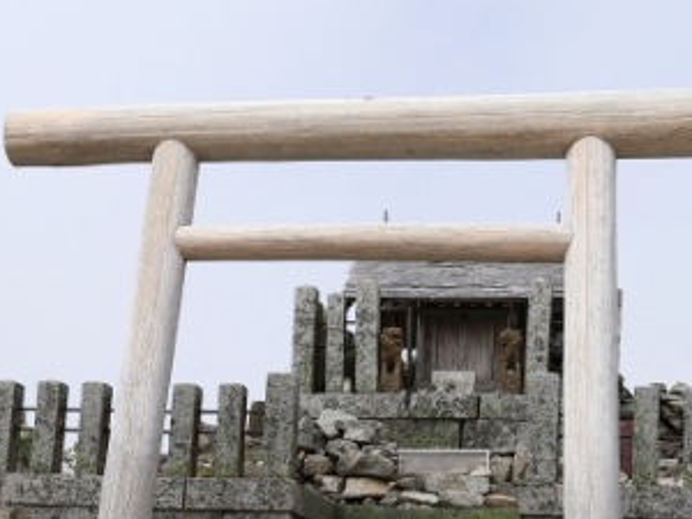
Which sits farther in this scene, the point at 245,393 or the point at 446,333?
the point at 446,333

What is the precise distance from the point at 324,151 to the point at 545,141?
60.0 inches

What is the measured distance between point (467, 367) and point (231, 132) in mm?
13678

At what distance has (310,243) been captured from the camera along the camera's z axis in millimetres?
8277

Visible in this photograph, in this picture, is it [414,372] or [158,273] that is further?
[414,372]

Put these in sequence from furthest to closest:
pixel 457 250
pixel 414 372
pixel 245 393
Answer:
pixel 414 372
pixel 245 393
pixel 457 250

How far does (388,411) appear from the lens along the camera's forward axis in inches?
543

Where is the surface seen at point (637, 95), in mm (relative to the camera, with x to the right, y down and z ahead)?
(1921, -1070, 8290)

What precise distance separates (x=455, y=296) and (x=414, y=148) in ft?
41.4

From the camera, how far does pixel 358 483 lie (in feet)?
41.8

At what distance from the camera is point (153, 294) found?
8392mm

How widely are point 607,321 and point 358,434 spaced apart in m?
5.79

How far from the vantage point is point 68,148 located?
8.95 m

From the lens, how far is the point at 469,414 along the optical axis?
13.5 m

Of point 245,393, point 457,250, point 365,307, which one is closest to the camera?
point 457,250

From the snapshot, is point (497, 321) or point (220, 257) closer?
point (220, 257)

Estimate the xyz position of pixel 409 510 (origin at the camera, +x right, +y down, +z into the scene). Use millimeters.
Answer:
(582, 2301, 11123)

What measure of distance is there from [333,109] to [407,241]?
1111 mm

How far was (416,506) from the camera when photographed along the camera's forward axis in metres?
12.2

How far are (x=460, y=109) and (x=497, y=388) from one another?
13312 millimetres

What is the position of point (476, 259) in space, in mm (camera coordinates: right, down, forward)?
(875, 5, 8321)

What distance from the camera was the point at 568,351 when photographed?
7.83 m

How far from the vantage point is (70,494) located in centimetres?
1036
